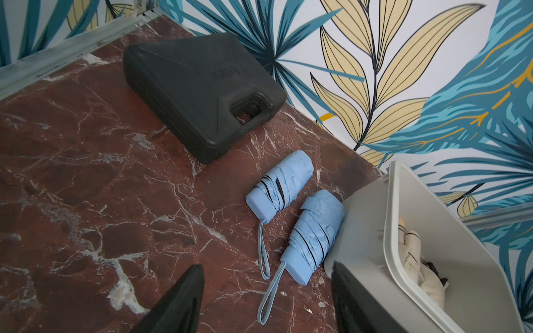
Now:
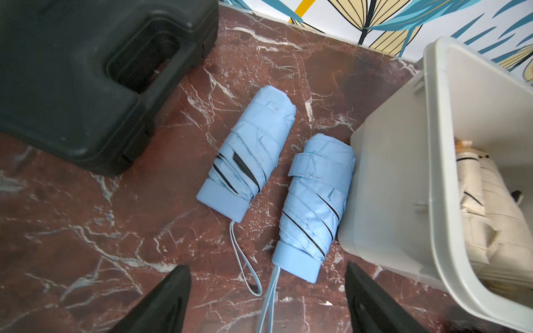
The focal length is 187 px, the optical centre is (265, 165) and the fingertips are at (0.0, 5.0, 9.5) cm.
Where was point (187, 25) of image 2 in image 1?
[270, 104]
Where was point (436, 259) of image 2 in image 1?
[385, 257]
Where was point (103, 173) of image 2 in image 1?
[199, 159]
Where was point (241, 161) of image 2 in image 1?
[280, 185]
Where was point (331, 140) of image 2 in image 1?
[332, 195]
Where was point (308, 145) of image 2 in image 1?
[317, 194]
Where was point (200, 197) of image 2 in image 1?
[249, 197]
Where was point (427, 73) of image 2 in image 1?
[390, 174]
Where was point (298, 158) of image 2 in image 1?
[309, 199]
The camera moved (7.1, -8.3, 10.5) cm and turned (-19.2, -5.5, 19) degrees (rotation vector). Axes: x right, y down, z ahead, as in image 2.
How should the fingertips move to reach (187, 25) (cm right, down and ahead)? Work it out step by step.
In image 1: (270, 104)
Lens distortion: small
With the camera's turn undone = (270, 104) rotated by (19.2, 5.5, -19) degrees = (255, 23)
Disparity in x = 255 − 187 = 68 px
Pixels from centre = 255 − 265 = -10 px
Depth = (focal length × move right − pixels from centre × move ahead) ÷ disparity = (187 × 7.1 − (-10) × 10.5) ÷ 68 = (1327.7 − (-105)) ÷ 68 = 1432.7 ÷ 68 = 21.1 cm
Right of the camera ≈ -8.9 cm
Down from the camera ≈ -14.9 cm
Offset = (right, down, depth) − fingertips = (-8.9, -14.9, 21.1) − (0.0, 5.0, 9.5) = (-8.9, -19.9, 11.6) cm
If I closed now, would that point be between the fingertips? no
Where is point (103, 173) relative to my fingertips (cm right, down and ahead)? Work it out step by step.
In image 1: (199, 159)
Lens distortion: small
With the camera's turn undone = (199, 159) rotated by (19.2, 5.5, -19) degrees = (207, 116)
Disparity in x = 207 − 103 = 104 px
Pixels from centre = 207 − 265 = -58 px
Depth = (focal length × move right − pixels from centre × move ahead) ÷ disparity = (187 × 7.1 − (-58) × 10.5) ÷ 104 = (1327.7 − (-609)) ÷ 104 = 1936.7 ÷ 104 = 18.6 cm
Right of the camera = (x − centre x) × depth ÷ focal length = (103 − 265) × 18.6 ÷ 187 = -16.1 cm
Down from the camera = (y − centre y) × depth ÷ focal length = (173 − 165) × 18.6 ÷ 187 = 0.8 cm
Offset = (right, down, depth) − fingertips = (-16.1, 0.8, 18.6) − (0.0, 5.0, 9.5) = (-16.1, -4.2, 9.1) cm
If I closed now, would that point be between the fingertips? no
